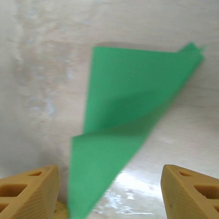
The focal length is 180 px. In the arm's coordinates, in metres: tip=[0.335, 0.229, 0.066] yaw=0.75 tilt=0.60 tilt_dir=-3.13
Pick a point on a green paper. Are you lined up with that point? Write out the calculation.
Green paper: pixel (133, 86)
Where the gripper would land if lowered straight down: (142, 147)
Gap right in the picture ≈ -0.007 m
Gap up in the picture ≈ 0.047 m
Picture right, in the arm's axes = (cos(yaw), sin(yaw)) = (cos(0.75), sin(0.75)) = (0.732, 0.682)
Picture up, in the arm's axes = (-sin(yaw), cos(yaw)) = (-0.682, 0.732)
Move = gap right × picture right + gap up × picture up = -0.007 × (0.732, 0.682) + 0.047 × (-0.682, 0.732) = (-0.037, 0.030) m
Goal = tip + move = (0.335, 0.229) + (-0.037, 0.030) = (0.298, 0.259) m
Distance to move = √((-0.037)² + 0.030²) = 0.048 m
Lined up (within 0.02 m)? 0.048 ≥ 0.02, so no
